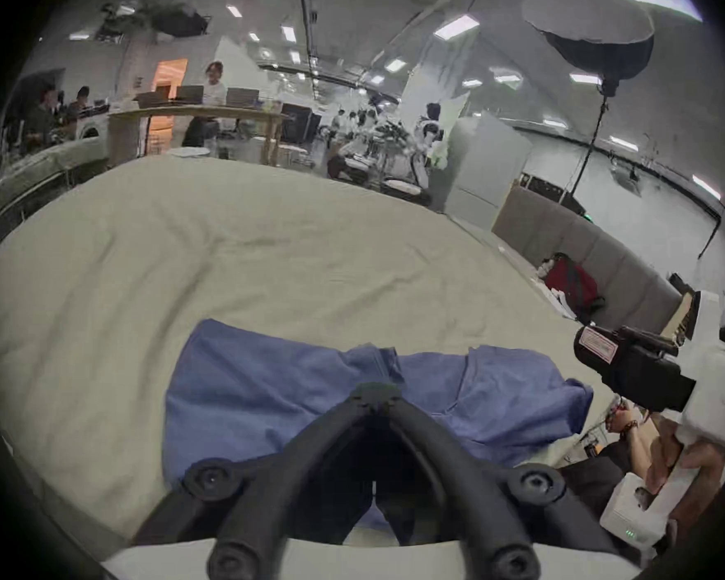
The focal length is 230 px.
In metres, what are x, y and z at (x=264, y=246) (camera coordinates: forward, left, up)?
(0.373, 0.166, 0.072)

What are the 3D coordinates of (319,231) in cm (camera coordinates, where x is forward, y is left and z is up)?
(49.0, 9.3, 12.5)

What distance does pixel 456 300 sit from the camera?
17.17 inches

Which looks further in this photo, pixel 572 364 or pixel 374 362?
pixel 572 364

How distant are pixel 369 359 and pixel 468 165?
3433 mm

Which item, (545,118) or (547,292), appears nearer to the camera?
(547,292)

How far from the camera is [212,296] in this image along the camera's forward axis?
24.9 cm

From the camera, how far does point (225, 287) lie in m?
0.268

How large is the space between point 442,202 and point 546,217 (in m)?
2.438

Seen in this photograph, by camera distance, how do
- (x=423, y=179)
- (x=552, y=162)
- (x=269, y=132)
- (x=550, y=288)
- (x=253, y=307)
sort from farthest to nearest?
(x=552, y=162) > (x=423, y=179) > (x=269, y=132) > (x=550, y=288) > (x=253, y=307)

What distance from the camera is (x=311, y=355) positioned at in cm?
20.6

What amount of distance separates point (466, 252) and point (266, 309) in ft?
2.175

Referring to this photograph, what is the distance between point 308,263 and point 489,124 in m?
3.463

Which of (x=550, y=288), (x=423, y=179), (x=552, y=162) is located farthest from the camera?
(x=552, y=162)

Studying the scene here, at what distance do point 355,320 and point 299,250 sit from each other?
17.9cm

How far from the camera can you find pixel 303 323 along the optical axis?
0.270m

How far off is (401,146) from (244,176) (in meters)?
3.184

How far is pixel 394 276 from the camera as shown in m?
0.432

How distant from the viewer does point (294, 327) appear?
0.851ft

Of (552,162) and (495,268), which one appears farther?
(552,162)

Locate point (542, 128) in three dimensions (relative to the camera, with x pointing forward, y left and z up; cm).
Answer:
(497.4, -591.7, 539.9)

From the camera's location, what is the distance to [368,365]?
213mm

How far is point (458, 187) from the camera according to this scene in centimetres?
294.5
